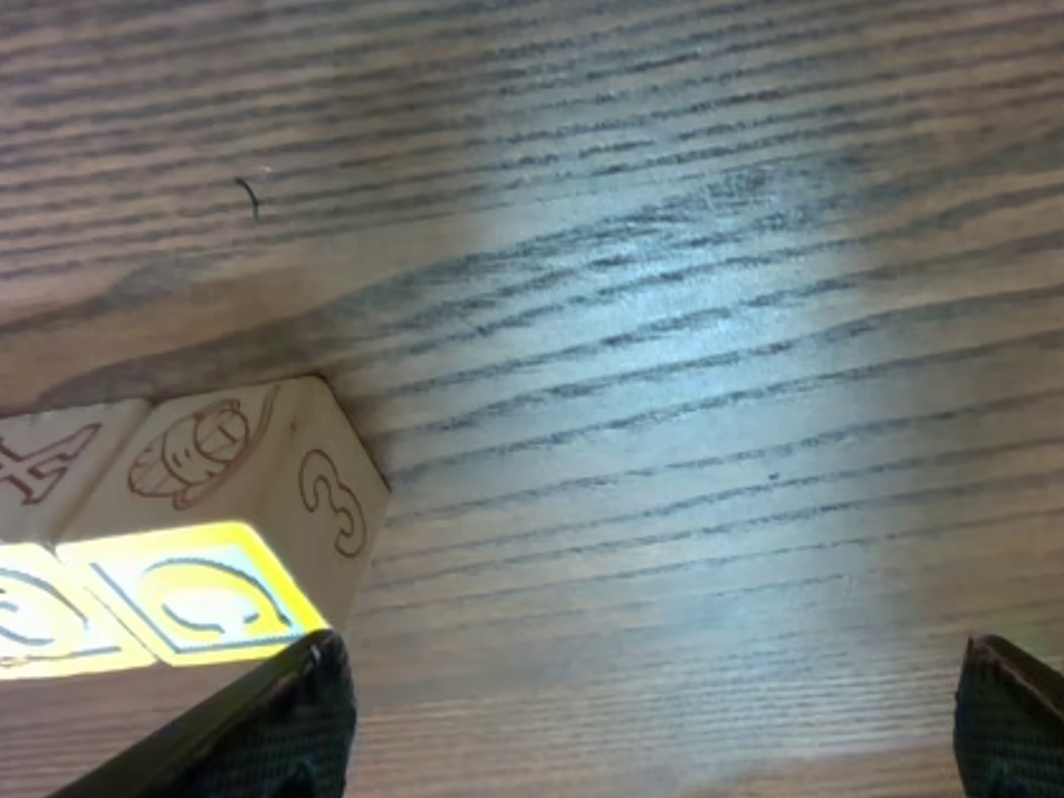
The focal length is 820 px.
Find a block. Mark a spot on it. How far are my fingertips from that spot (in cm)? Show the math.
Where the fingertips would meet: at (648, 678), depth ~ 9.5 cm
Block: at (221, 534), depth ~ 10.8 cm
Ahead = object depth - fingertip depth = 10.8 - 9.5 = 1.3 cm
Right of the fingertips ~ -5.6 cm
Down from the fingertips ~ -1.4 cm
Straight-line distance = sqrt(ahead**2 + right**2 + down**2) = sqrt(1.3**2 + (-5.6)**2 + (-1.4)**2) = 5.9 cm
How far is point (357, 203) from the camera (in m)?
0.110
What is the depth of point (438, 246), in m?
0.114
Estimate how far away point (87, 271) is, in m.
0.117
